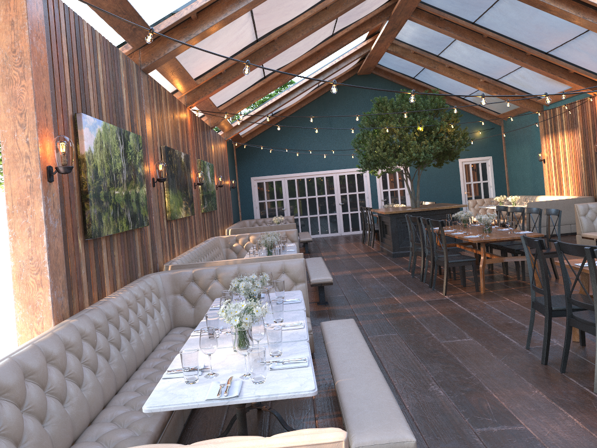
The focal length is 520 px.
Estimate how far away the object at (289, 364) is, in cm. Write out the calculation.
Edge pixels: (268, 365), (308, 361)
True size ~ 21.3 cm
Size in pixels = sqrt((308 - 268)**2 + (365 - 361)**2) = 40 px
Depth = focal length * true size / size in pixels = 520 * 21.3 / 40 = 276.9 cm
